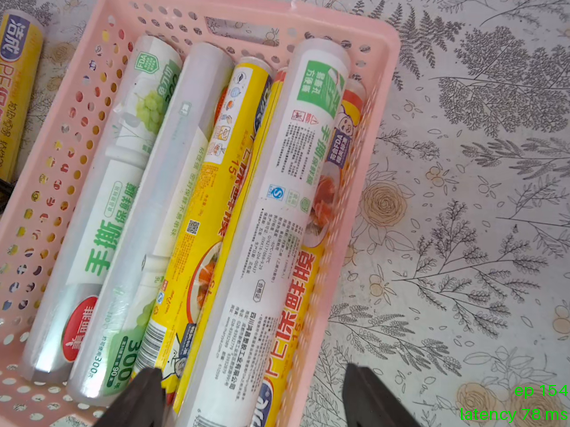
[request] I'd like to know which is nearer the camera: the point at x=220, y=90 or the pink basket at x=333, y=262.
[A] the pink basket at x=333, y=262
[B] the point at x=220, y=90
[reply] [A] the pink basket at x=333, y=262
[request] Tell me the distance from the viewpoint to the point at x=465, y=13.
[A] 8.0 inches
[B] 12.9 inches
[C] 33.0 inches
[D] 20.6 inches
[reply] [B] 12.9 inches
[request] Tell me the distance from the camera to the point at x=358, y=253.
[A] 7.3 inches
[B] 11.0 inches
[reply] [B] 11.0 inches
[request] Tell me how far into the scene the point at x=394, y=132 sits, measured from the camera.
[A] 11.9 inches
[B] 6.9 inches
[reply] [A] 11.9 inches
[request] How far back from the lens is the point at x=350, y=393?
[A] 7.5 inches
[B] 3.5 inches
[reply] [B] 3.5 inches
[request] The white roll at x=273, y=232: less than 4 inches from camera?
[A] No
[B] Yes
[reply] [A] No
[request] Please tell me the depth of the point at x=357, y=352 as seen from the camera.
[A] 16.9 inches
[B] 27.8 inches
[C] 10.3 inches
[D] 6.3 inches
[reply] [C] 10.3 inches
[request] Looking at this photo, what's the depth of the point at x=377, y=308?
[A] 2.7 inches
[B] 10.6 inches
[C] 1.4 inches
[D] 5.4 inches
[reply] [B] 10.6 inches
